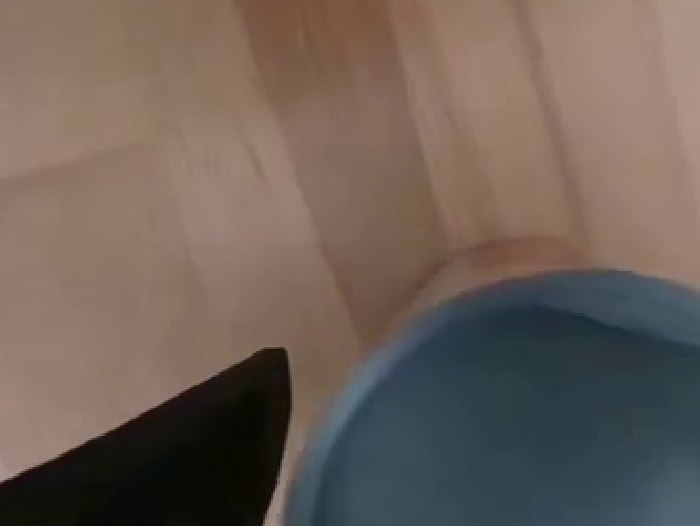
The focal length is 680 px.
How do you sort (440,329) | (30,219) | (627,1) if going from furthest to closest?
(30,219)
(627,1)
(440,329)

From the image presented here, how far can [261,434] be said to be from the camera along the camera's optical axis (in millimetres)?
96

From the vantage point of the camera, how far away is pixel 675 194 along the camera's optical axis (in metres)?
0.11

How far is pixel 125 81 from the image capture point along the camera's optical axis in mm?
127

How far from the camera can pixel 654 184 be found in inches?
4.47

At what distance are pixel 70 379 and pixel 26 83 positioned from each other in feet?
0.18

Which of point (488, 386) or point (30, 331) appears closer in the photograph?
point (488, 386)

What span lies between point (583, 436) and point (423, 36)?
0.07m

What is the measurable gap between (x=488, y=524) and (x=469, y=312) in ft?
0.09

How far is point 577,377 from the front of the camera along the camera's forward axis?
83 millimetres

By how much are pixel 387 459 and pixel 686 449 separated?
0.04m

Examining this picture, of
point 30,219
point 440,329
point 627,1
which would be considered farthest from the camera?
point 30,219

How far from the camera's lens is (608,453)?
0.08 metres

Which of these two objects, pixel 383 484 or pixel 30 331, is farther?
pixel 30 331

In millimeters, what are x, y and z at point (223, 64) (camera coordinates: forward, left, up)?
(124, 21, 35)

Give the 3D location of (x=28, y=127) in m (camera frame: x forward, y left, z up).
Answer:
(0.131, 0.056, 0.024)

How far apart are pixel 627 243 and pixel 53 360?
106mm

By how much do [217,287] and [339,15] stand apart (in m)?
0.05

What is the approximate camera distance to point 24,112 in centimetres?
13.0

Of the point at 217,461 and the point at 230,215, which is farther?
the point at 230,215

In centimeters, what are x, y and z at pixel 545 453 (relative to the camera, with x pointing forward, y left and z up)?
(8.4, -2.5, -2.4)

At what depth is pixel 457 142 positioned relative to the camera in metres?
0.12

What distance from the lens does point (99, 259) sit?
131 mm
